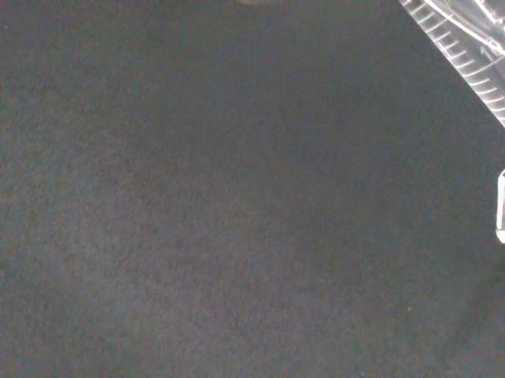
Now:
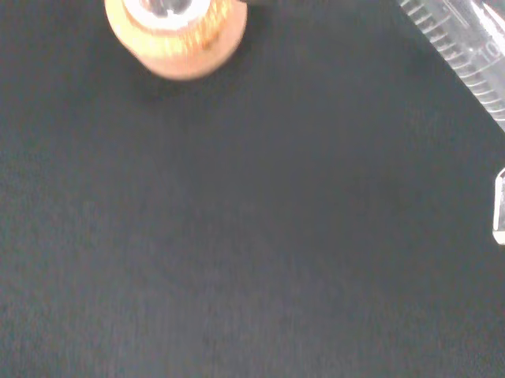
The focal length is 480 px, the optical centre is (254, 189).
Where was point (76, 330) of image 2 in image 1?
[38, 227]
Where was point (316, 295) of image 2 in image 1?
[295, 205]
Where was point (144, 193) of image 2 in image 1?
[114, 85]
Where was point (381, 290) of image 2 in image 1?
[360, 203]
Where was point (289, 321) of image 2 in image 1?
[266, 229]
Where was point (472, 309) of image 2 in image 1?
[446, 226]
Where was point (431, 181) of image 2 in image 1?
[423, 95]
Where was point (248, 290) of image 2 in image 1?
[226, 196]
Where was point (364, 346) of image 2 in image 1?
[338, 256]
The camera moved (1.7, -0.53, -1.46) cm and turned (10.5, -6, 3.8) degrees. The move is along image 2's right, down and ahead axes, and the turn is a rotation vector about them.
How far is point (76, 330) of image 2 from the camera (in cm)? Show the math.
In image 1: (38, 227)
Lens distortion: small
Without the rotation = (38, 227) rotated by (-10.5, 6, -3.8) degrees = (96, 327)
Disparity in x = 96 - 76 = 20 px
Pixels from centre = 96 - 254 = -158 px
Depth = (focal length * move right - pixels from centre * move ahead) / disparity = (480 * 1.7 - (-158) * (-1.46)) / 20 = (816 - 230.68) / 20 = 585.32 / 20 = 29.3 cm
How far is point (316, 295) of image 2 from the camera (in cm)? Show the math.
In image 1: (295, 205)
Lens distortion: small
Without the rotation = (295, 205) rotated by (-10.5, 6, -3.8) degrees = (352, 291)
Disparity in x = 352 - 316 = 36 px
Pixels from centre = 352 - 254 = 98 px
Depth = (focal length * move right - pixels from centre * move ahead) / disparity = (480 * 1.7 - 98 * (-1.46)) / 36 = (816 - (-143.08)) / 36 = 959.08 / 36 = 26.6 cm
